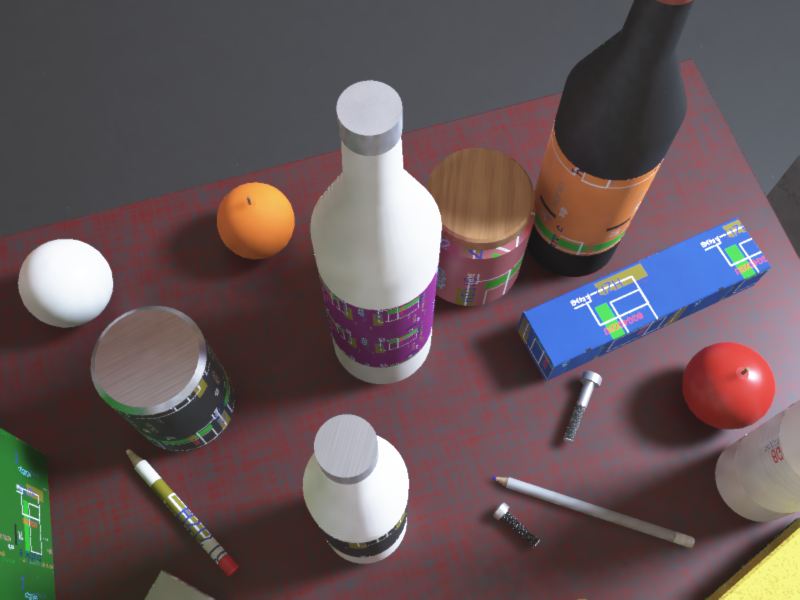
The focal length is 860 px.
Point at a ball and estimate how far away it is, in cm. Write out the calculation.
Position in the image: (65, 283)
Opposite edges: (65, 239), (65, 326)
Apparent span = 326 − 239 = 87 px
Real span ≈ 6.4 cm
Distance = focal length × real span ÷ apparent span = 860 × 6.4 ÷ 87 = 63.3 cm
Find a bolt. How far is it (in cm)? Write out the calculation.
Position in the image: (582, 403)
Opposite edges: (569, 442), (593, 372)
Apparent span = √((593 − 569)² + (442 − 372)²) = 74 px
Real span ≈ 5.6 cm
Distance = focal length × real span ÷ apparent span = 860 × 5.6 ÷ 74 = 65.1 cm
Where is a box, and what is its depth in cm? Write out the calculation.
Position in the image: (641, 298)
Opposite edges: (528, 349), (755, 244)
Apparent span = √((755 − 528)² + (349 − 244)²) = 250 px
Real span ≈ 19.3 cm
Distance = focal length × real span ÷ apparent span = 860 × 19.3 ÷ 250 = 66.4 cm
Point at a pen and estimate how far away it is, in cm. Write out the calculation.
Position in the image: (183, 514)
Opposite edges: (123, 445), (234, 572)
Apparent span = √((234 − 123)² + (572 − 445)²) = 169 px
Real span ≈ 12.6 cm
Distance = focal length × real span ÷ apparent span = 860 × 12.6 ÷ 169 = 64.1 cm
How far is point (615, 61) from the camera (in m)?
0.487
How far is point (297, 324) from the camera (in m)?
0.672
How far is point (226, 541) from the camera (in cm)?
60.8
